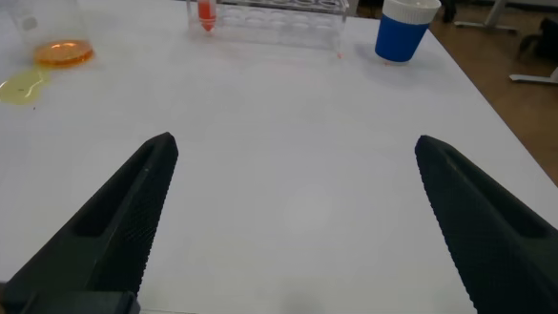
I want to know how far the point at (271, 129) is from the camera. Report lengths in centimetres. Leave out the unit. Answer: 35.2
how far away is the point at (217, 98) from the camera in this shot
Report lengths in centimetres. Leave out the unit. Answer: 38.5
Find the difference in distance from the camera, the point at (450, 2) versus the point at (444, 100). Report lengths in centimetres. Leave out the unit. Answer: 231.1
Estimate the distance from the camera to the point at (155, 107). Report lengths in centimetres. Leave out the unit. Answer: 36.1
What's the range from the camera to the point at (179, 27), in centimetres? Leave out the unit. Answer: 52.3
